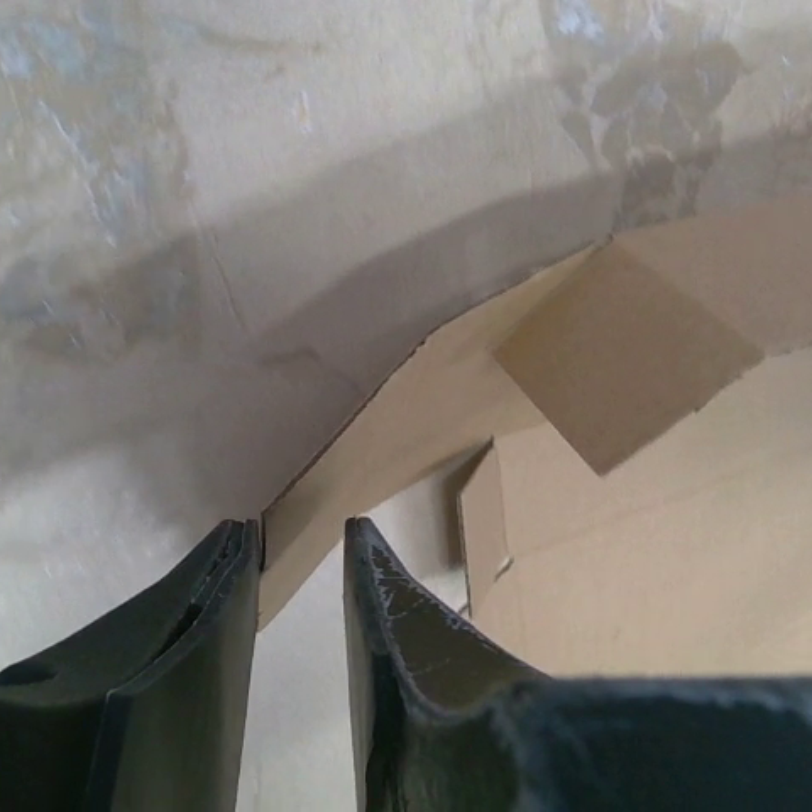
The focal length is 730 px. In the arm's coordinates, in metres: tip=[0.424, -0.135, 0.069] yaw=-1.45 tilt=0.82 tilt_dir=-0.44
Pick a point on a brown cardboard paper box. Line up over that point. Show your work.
Brown cardboard paper box: at (687, 388)
Spot straight below the gripper: (205, 477)
Offset right in the picture ~ 0.074 m
Offset up in the picture ~ 0.030 m
Picture right, in the arm's axes = (cos(yaw), sin(yaw)) = (cos(-1.45), sin(-1.45)) = (0.121, -0.993)
Picture up, in the arm's axes = (-sin(yaw), cos(yaw)) = (0.993, 0.121)
Move = offset right * picture right + offset up * picture up = 0.074 * (0.121, -0.993) + 0.030 * (0.993, 0.121) = (0.039, -0.070) m
Goal = tip + move = (0.424, -0.135) + (0.039, -0.070) = (0.463, -0.205) m
Length of the move = sqrt(0.039**2 + (-0.070)**2) = 0.080 m
Lined up already (within 0.02 m)? 0.080 >= 0.02, so no
